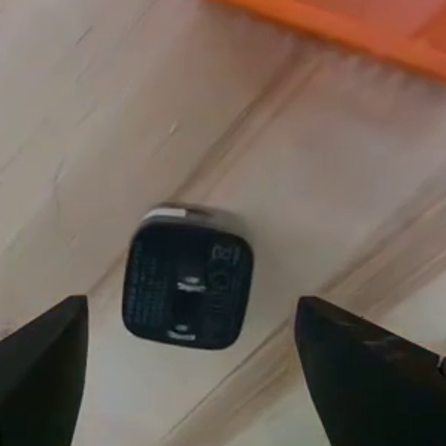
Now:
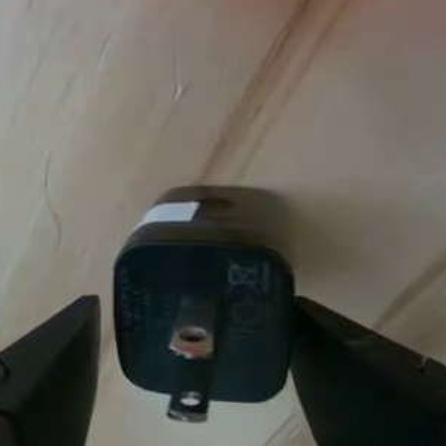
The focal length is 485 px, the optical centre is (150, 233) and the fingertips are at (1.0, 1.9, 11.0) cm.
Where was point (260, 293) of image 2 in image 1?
[230, 266]
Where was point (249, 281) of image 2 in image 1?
[225, 257]
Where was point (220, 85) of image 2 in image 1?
[202, 130]
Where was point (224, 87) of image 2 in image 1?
[205, 131]
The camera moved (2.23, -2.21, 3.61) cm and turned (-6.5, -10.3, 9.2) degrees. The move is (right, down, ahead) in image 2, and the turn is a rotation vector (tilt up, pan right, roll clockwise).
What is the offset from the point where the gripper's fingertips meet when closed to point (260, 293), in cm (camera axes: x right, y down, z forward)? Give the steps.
Match in image 1: (230, 266)
Lens distortion: small
Without the rotation = (230, 266) rotated by (6.5, 10.3, -9.2) degrees = (323, 190)
Shift in y = 190 - 293 = -103 px
Pixels from centre = 190 - 233 = -43 px
Depth = (focal length * move down - pixels from centre * move ahead) / shift = (485 * (-2.21) - (-43) * 3.61) / (-103) = (-1071.85 - (-155.23)) / (-103) = -916.62 / (-103) = 8.9 cm
Right of the camera = (x - centre x) * depth / focal length = (260 - 150) * 8.9 / 485 = 2.0 cm
Down from the camera = (y - centre y) * depth / focal length = (293 - 233) * 8.9 / 485 = 1.1 cm
From the fingertips = (right, down, depth) - fingertips = (2.0, 1.1, 8.9) - (1.0, 1.9, 11.0) = (1.0, -0.8, -2.1) cm
Between the fingers? maybe
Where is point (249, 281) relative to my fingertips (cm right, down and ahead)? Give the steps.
Match in image 1: (225, 257)
Lens distortion: small
Without the rotation = (225, 257) rotated by (6.5, 10.3, -9.2) degrees = (316, 182)
Shift in y = 182 - 281 = -99 px
Pixels from centre = 182 - 233 = -51 px
Depth = (focal length * move down - pixels from centre * move ahead) / shift = (485 * (-2.21) - (-51) * 3.61) / (-99) = (-1071.85 - (-184.11)) / (-99) = -887.74 / (-99) = 9.0 cm
Right of the camera = (x - centre x) * depth / focal length = (249 - 150) * 9.0 / 485 = 1.8 cm
Down from the camera = (y - centre y) * depth / focal length = (281 - 233) * 9.0 / 485 = 0.9 cm
From the fingertips = (right, down, depth) - fingertips = (1.8, 0.9, 9.0) - (1.0, 1.9, 11.0) = (0.8, -1.0, -2.0) cm
Between the fingers? maybe
